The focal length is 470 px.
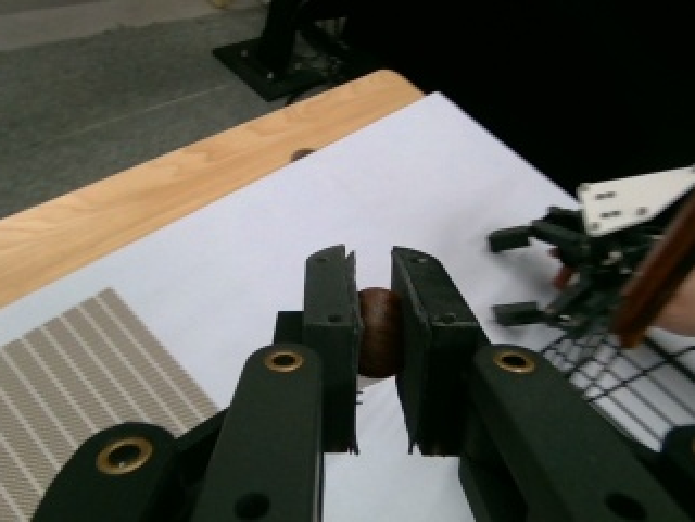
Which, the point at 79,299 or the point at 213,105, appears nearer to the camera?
the point at 79,299

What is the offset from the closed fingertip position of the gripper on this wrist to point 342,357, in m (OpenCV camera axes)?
(-0.006, 0.009, -0.035)

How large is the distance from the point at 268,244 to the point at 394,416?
0.171 metres

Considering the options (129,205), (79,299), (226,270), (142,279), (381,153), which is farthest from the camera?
(381,153)

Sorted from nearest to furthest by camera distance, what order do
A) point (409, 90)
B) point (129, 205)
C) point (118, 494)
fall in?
point (118, 494), point (129, 205), point (409, 90)

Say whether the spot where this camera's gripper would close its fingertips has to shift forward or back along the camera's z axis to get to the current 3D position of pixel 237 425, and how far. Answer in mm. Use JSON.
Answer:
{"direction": "back", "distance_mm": 56}

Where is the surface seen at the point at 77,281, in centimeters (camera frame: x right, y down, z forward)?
(-19.1, 1.5, 32.3)

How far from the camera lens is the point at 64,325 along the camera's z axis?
0.995ft

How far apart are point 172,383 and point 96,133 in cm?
124.3

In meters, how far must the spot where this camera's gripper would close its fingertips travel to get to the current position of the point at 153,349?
0.248

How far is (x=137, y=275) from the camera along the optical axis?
34.1 centimetres

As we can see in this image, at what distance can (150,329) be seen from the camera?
32.1 centimetres

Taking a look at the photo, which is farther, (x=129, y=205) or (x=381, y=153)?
(x=381, y=153)

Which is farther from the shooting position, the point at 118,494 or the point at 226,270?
the point at 226,270

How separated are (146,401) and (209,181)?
0.736ft

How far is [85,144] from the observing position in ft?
4.163

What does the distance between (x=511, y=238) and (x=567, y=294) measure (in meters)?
0.087

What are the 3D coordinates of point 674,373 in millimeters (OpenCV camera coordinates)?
(321, 110, 474)

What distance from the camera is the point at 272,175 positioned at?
447 millimetres

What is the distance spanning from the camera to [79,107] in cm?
133.7

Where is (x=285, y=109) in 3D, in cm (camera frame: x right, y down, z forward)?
(-7.3, -17.5, 54.5)

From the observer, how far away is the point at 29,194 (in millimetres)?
1124

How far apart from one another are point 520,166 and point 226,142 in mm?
358

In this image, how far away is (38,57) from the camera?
1.400 m

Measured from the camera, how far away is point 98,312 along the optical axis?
316 millimetres

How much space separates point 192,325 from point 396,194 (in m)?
0.252

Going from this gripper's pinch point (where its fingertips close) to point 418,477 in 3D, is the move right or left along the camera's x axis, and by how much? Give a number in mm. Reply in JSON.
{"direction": "right", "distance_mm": 44}
